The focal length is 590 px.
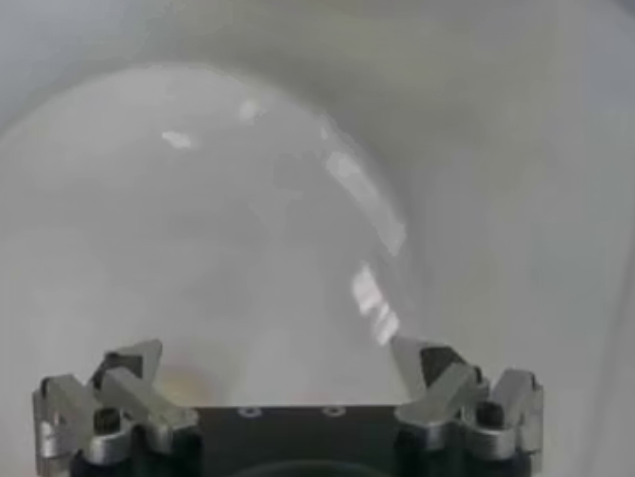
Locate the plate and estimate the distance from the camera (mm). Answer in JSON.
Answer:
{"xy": [143, 202], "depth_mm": 369}

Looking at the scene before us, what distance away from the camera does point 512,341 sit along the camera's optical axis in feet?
1.54

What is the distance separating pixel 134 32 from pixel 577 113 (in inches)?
13.52

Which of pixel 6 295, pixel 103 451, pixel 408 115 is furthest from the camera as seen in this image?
pixel 408 115

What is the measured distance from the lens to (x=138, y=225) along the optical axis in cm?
37.0

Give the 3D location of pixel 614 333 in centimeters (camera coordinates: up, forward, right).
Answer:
(-7.5, 50.1, 23.7)

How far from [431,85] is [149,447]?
1.170 ft

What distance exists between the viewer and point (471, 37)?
44.7 centimetres

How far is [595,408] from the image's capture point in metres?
0.50

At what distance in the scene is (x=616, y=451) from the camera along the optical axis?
50.6 cm

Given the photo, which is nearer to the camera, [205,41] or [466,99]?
[205,41]

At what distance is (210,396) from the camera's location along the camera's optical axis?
394 mm

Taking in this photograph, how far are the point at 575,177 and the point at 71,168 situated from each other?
37.9 cm

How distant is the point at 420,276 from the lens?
1.450 ft

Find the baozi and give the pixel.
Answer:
(180, 391)

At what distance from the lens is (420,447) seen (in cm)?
15.7

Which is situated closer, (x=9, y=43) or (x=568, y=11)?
(x=9, y=43)

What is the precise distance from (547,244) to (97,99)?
0.35m

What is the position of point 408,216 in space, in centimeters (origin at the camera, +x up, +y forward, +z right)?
(1.6, 43.6, 6.5)
